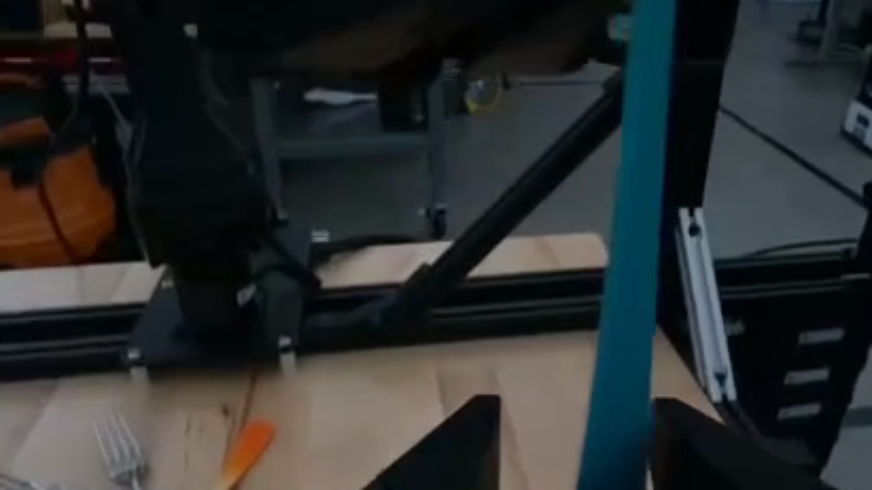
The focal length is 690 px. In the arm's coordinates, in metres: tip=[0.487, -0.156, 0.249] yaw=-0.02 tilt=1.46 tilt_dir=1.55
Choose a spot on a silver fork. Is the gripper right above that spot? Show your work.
Silver fork: at (121, 450)
Where the gripper would land: (588, 436)
Offset right in the image ≈ -0.266 m
Offset up in the image ≈ 0.271 m (measured in the arm's xy plane; from this camera angle, the point appears below the landing spot)
Image right, in the arm's axes = (cos(yaw), sin(yaw)) = (cos(-0.02), sin(-0.02)) = (1.000, -0.020)
Image up, in the arm's axes = (-sin(yaw), cos(yaw)) = (0.020, 1.000)
Move = offset right × image right + offset up × image up = -0.266 × (1.000, -0.020) + 0.271 × (0.020, 1.000) = (-0.261, 0.276) m
Target = tip + move = (0.487, -0.156) + (-0.261, 0.276) = (0.226, 0.120) m
Distance to move = √((-0.261)² + 0.276²) = 0.380 m
Lined up (within 0.02 m)? 0.380 ≥ 0.02, so no
